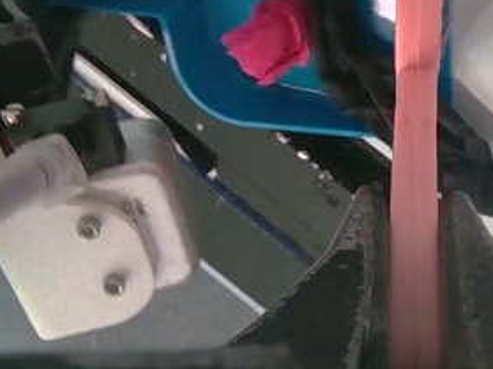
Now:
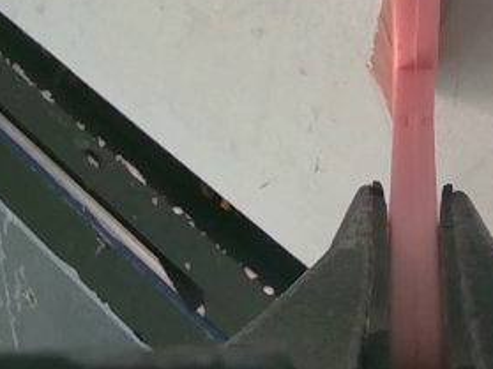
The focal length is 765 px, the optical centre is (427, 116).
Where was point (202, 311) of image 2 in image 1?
[213, 174]
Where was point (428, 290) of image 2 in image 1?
on the gripper
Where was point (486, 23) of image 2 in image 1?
out of view
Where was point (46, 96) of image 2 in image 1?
out of view
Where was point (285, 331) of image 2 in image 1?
on the gripper
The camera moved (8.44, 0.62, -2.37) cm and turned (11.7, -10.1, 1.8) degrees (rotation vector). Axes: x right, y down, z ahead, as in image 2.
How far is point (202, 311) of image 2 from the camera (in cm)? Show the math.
In image 1: (213, 174)
Lens distortion: small
With the camera's turn undone = (213, 174) rotated by (-11.7, 10.1, -1.8) degrees = (353, 336)
Disparity in x = 353 - 202 = 151 px
Pixels from centre = 353 - 427 = -74 px
Depth = (focal length * move right - pixels from centre * move ahead) / disparity = (765 * 8.44 - (-74) * (-2.37)) / 151 = (6456.6 - 175.38) / 151 = 6281.22 / 151 = 41.6 cm
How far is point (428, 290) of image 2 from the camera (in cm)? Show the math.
In image 1: it moves with the camera, so can't triangulate
Depth by eye: about 10.6 cm
